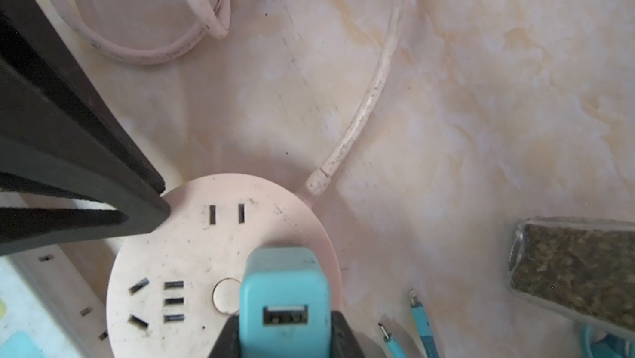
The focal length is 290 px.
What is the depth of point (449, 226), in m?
0.17
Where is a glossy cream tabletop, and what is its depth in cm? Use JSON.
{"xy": [510, 97], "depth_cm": 18.0}
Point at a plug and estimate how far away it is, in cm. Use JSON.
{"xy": [284, 307], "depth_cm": 8.0}
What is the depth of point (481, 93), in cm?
17.8
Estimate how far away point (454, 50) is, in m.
0.18
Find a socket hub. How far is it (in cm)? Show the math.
Location: (197, 276)
Endpoints: (111, 342), (313, 213)
Apparent size = √((313 − 111)² + (342 − 213)²) = 240 px
Physical size ≈ 9.7 cm
Depth = focal length × physical size / apparent size = 290 × 9.7 / 240 = 11.7 cm
